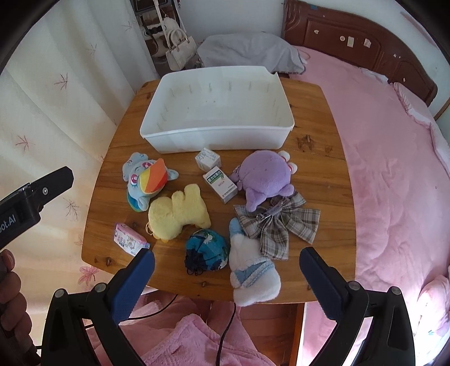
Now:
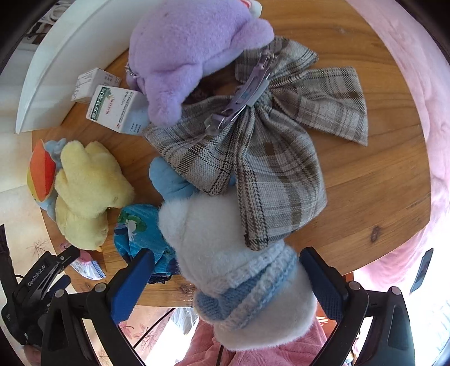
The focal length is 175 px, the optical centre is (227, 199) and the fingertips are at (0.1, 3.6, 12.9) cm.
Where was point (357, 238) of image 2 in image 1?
[300, 284]
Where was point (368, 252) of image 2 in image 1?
[305, 294]
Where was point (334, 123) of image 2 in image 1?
[299, 231]
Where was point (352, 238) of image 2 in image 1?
[296, 284]
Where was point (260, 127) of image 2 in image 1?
[272, 224]
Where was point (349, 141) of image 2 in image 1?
[303, 240]
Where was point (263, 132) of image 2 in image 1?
[273, 226]
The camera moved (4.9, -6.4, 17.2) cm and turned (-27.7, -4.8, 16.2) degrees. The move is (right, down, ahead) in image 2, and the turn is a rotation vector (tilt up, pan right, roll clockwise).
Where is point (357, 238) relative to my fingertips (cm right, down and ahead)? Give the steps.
In image 1: (300, 284)
Lens distortion: too large to triangulate
Depth ~ 13.0 cm
Right of the camera ~ 12.5 cm
Down from the camera ~ 3.8 cm
From the fingertips = (right, down, depth) - fingertips = (12.5, 3.8, 13.0) - (0.1, 3.6, 12.9) = (12.4, 0.2, 0.1) cm
If I closed now, would that point be between the fingertips? no
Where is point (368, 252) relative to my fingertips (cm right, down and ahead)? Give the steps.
In image 1: (305, 294)
Lens distortion: too large to triangulate
Depth ~ 12.7 cm
Right of the camera ~ 14.4 cm
Down from the camera ~ 5.4 cm
From the fingertips = (right, down, depth) - fingertips = (14.4, 5.4, 12.7) - (0.1, 3.6, 12.9) = (14.3, 1.8, -0.2) cm
If I closed now, would that point be between the fingertips? no
